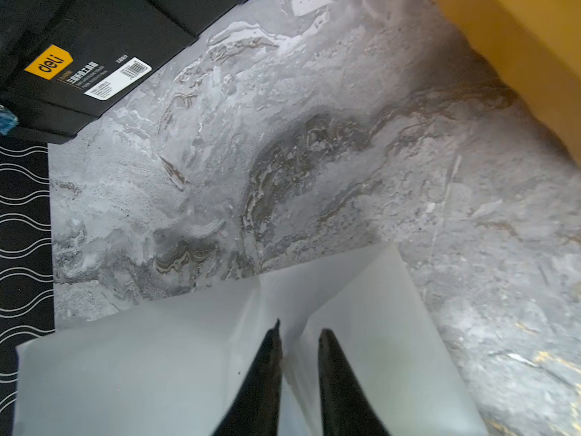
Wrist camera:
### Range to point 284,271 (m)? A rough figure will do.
Depth: 0.18 metres.

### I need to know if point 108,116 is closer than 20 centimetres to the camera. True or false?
false

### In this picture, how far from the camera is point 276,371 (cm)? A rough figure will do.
The camera is 8 centimetres from point 276,371.

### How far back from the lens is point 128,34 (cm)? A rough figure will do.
Its depth is about 21 centimetres.

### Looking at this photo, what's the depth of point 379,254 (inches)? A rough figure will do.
6 inches or so.

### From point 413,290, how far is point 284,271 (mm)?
About 87 millimetres, straight-line.

